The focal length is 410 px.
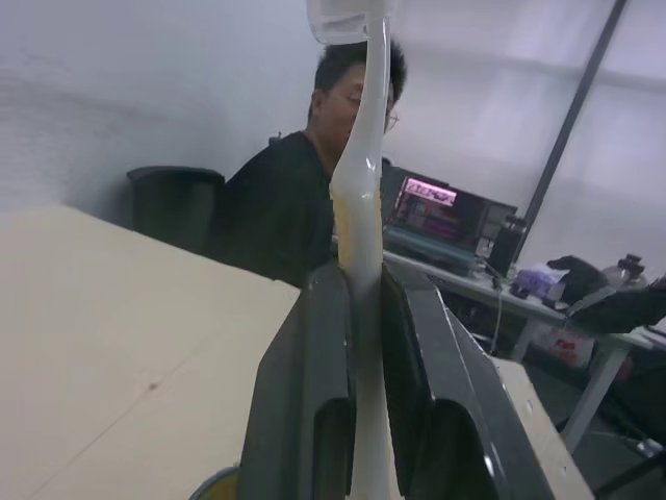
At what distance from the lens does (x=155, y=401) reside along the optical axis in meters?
0.311

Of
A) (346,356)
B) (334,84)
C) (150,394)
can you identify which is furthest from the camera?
(334,84)

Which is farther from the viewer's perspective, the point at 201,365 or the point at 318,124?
the point at 318,124

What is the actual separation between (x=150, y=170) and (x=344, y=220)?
0.816 metres

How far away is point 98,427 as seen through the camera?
0.271m

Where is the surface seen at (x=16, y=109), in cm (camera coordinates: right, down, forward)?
(-43.2, -19.4, 55.3)

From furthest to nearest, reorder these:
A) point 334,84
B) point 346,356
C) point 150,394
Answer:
1. point 334,84
2. point 150,394
3. point 346,356

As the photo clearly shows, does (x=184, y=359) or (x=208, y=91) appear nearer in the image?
(x=184, y=359)

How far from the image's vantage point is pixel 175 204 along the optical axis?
34.35 inches

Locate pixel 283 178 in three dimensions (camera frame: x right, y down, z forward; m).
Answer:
(-0.105, -0.155, 0.871)

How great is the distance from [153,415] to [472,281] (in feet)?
2.898

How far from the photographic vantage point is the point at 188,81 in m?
0.833

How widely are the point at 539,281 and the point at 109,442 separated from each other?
3.427 feet

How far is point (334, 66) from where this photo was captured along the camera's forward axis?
820 mm

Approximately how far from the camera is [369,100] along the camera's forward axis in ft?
0.323

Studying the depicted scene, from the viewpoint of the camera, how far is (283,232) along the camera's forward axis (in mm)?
887

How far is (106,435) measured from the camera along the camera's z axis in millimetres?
267

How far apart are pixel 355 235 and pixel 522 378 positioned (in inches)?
22.79

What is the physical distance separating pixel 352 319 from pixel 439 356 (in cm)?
1.9

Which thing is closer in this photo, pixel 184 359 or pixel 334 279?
pixel 334 279

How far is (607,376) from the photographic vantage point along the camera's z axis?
95.0 cm

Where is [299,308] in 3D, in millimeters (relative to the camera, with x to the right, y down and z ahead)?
(-6, 10, 73)
